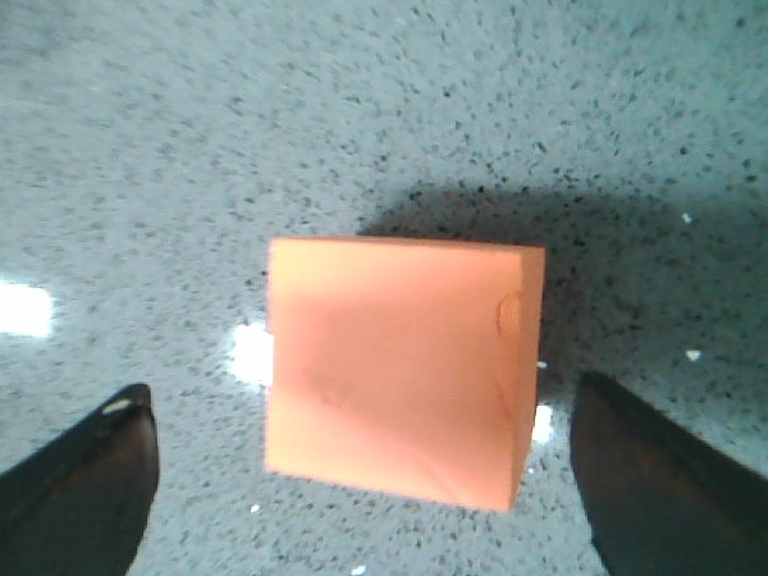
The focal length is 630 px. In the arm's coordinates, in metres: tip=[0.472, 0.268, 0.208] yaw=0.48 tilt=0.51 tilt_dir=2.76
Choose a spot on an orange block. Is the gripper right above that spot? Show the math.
Orange block: at (405, 391)
Going straight down, the gripper lands at: (423, 394)
Error right in the image ≈ -0.004 m
Error up in the image ≈ 0.000 m
Image right, in the arm's axes = (cos(yaw), sin(yaw)) = (cos(0.48), sin(0.48)) = (0.887, 0.462)
Image up, in the arm's axes = (-sin(yaw), cos(yaw)) = (-0.462, 0.887)
Move = error right × image right + error up × image up = -0.004 × (0.887, 0.462) + 0.000 × (-0.462, 0.887) = (-0.004, -0.002) m
Goal = tip + move = (0.472, 0.268) + (-0.004, -0.002) = (0.468, 0.266) m
Distance to move = √((-0.004)² + (-0.002)²) = 0.004 m
Lined up (within 0.02 m)? 0.004 < 0.02, so yes
